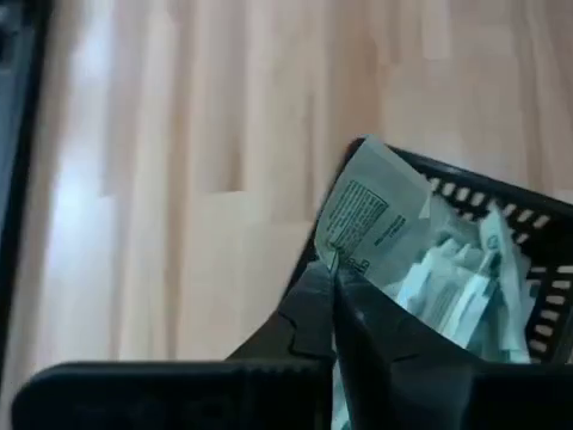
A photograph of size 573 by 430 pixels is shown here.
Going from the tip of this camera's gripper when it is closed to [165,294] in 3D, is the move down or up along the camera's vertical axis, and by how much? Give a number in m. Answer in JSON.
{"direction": "down", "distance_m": 0.032}

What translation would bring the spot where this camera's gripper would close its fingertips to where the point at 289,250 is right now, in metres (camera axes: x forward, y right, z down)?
(0.129, -0.012, 0.002)

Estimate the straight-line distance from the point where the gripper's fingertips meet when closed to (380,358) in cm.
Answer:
4.6

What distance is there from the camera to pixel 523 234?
0.555ft

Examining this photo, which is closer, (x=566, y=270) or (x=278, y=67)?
(x=566, y=270)

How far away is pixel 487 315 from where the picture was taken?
15.1cm

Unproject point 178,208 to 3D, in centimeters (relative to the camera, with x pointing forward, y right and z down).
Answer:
(26.8, -7.4, -0.4)

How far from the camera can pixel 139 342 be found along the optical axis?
25.5cm

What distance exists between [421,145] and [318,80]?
0.269 feet

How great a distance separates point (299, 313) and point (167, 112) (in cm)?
24.9

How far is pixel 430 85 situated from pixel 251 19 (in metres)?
0.14

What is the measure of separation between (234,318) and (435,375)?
0.20 metres

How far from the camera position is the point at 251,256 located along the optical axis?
0.24 meters

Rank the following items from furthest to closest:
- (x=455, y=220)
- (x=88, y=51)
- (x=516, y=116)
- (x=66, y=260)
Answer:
(x=88, y=51) → (x=66, y=260) → (x=516, y=116) → (x=455, y=220)

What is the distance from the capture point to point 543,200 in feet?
0.51

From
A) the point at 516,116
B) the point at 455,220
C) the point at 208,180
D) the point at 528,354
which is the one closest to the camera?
the point at 528,354

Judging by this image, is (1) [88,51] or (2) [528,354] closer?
(2) [528,354]

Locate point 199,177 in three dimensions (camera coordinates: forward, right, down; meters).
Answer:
(0.268, -0.059, -0.026)

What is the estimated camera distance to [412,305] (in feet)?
0.51

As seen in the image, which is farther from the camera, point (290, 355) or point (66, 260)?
point (66, 260)

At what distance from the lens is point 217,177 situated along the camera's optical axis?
10.38 inches

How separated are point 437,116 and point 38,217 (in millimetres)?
299

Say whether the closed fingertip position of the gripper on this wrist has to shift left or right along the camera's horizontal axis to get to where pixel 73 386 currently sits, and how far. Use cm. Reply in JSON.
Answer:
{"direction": "left", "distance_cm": 3.4}

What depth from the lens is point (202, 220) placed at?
0.854 ft

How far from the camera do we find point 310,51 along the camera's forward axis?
26.3cm

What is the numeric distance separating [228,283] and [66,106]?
0.686 feet

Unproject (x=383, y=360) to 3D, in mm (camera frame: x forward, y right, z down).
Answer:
(61, 16, 23)
